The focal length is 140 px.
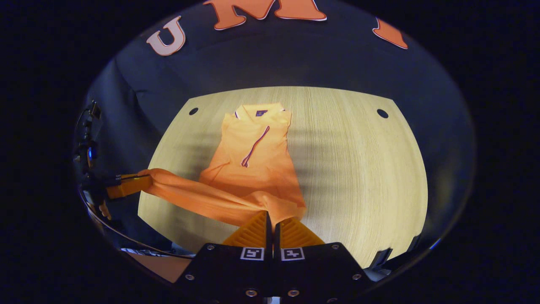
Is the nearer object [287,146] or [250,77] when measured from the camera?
[287,146]

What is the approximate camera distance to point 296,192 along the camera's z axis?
0.311m

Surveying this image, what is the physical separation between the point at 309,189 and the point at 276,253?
0.264 meters

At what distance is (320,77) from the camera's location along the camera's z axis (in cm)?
44.8

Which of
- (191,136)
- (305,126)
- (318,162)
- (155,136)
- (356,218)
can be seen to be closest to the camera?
(356,218)

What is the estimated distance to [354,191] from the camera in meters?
0.286

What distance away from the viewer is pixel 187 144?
0.468 meters

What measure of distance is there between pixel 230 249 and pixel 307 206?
0.860 ft

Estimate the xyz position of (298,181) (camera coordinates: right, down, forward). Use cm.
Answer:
(6.9, 7.4, 32.9)

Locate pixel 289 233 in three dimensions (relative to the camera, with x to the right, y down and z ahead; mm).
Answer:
(16, 74, 97)

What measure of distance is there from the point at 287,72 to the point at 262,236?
595mm

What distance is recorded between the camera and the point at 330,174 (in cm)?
32.2

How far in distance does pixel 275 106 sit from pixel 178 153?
1.442 feet

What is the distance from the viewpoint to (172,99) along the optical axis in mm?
610

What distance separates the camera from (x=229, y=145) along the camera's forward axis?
1.346 ft

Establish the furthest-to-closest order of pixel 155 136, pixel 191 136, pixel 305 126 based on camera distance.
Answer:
pixel 155 136
pixel 191 136
pixel 305 126

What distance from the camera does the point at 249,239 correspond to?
8.7cm

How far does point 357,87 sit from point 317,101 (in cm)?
23.6

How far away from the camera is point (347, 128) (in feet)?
1.266

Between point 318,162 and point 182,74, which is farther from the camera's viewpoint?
point 182,74

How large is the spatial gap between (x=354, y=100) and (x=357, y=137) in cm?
22.8

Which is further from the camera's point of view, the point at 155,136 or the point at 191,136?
the point at 155,136

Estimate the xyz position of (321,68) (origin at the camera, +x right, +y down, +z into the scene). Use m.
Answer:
(0.200, -0.386, 0.398)
